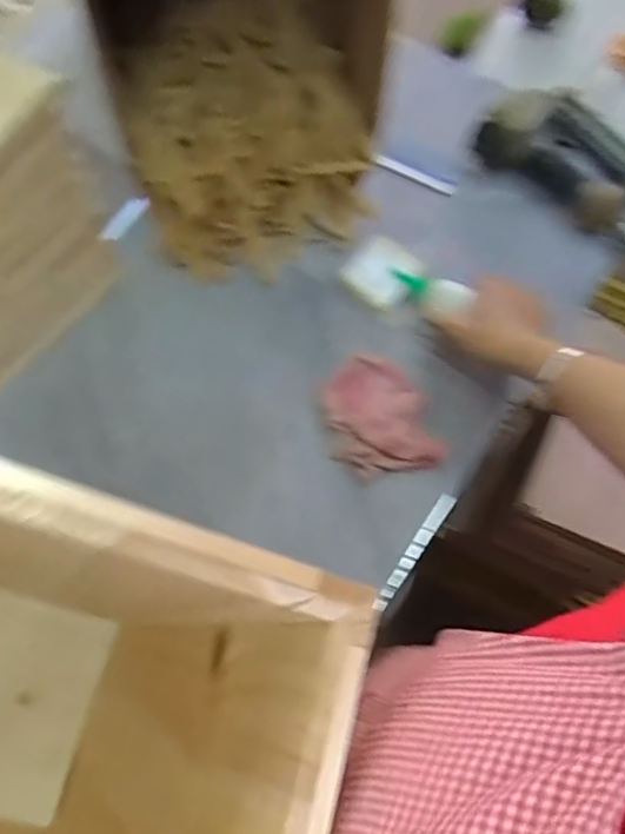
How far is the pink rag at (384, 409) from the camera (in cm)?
73.1
